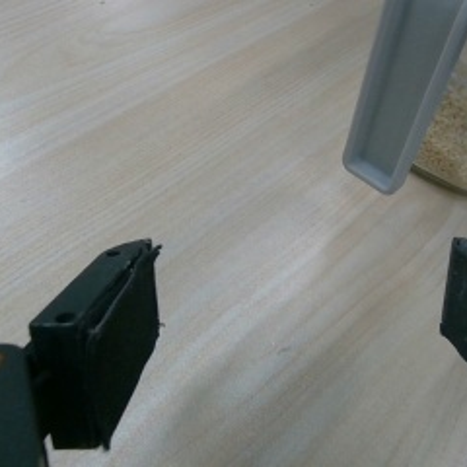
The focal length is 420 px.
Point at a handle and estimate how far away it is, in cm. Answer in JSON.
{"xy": [425, 28], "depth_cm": 10.6}
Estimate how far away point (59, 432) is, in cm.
6.8
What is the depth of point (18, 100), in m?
0.20
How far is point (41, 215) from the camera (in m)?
0.16
